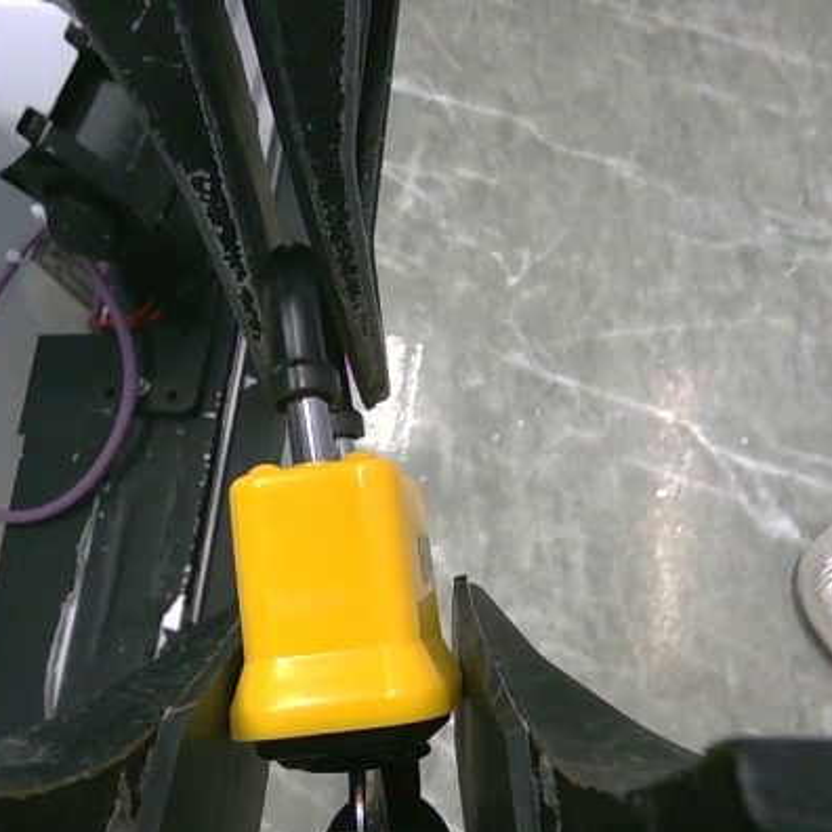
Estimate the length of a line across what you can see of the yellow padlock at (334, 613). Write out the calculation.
Real span ≈ 3.4 cm
Endpoints: (317, 463), (348, 730)
Span in the image = √((348 - 317)² + (730 - 463)²) = 269 px
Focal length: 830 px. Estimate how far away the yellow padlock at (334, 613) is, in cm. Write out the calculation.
Depth = focal length · real span / span in the image = 830 · 3.4 / 269 = 10.5 cm
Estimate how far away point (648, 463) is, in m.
0.424
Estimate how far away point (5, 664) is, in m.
0.454
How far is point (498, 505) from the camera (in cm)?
43.3
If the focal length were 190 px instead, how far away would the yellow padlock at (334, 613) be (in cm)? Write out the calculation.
Depth = focal length · real span / span in the image = 190 · 3.4 / 269 = 2.4 cm
